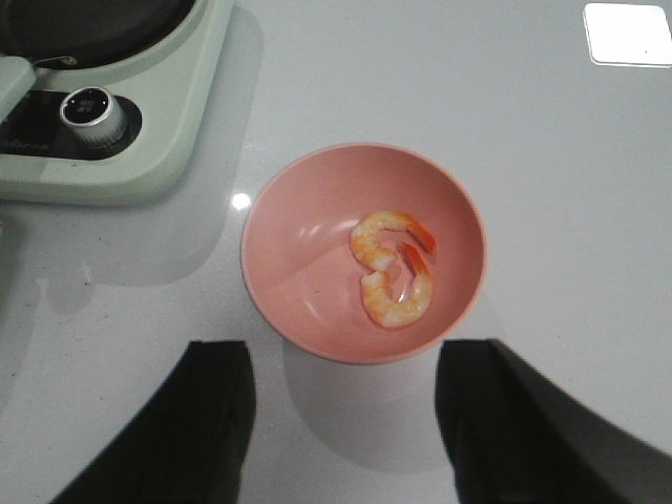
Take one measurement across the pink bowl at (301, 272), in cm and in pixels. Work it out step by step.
Real size ≈ 13.3 cm
Opposite edges: (242, 254), (485, 254)
Apparent size = 485 − 242 = 243 px
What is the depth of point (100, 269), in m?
0.35
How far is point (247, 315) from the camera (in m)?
0.33
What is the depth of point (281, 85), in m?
0.41
